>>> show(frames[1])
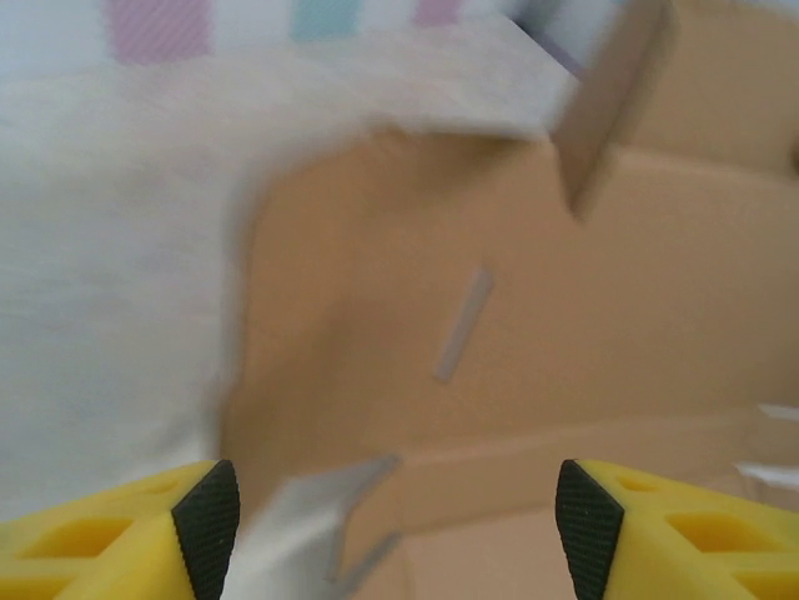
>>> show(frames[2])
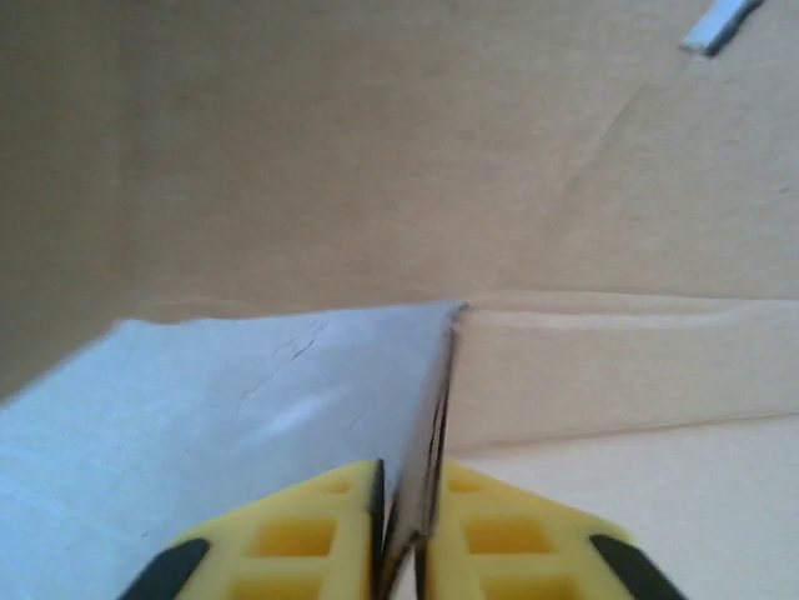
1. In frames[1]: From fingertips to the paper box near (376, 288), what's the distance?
It measures 87 millimeters.
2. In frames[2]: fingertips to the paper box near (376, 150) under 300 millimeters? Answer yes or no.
yes
